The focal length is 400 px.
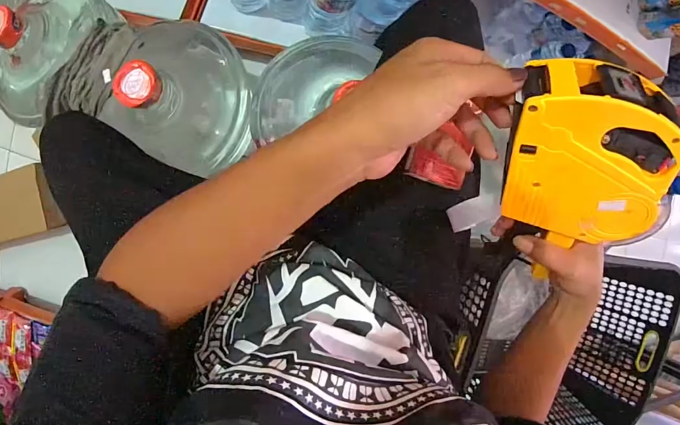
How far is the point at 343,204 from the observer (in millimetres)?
402

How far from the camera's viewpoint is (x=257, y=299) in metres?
0.34

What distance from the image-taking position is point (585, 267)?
29.3cm

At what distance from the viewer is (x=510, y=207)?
270mm

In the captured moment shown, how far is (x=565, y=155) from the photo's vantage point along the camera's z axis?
217mm

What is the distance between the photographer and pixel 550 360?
1.125 feet

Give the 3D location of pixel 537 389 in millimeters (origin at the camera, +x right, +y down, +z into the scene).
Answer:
(195, 187, 348)

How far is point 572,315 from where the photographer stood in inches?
13.21

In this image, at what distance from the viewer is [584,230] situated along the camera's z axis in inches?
10.60

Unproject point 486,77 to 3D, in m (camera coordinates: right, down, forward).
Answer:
(0.076, -0.071, 0.194)

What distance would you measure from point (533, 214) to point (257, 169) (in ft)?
0.64

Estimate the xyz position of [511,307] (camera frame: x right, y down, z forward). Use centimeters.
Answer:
(36.4, 21.1, 79.8)

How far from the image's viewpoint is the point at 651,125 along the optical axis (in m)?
0.17
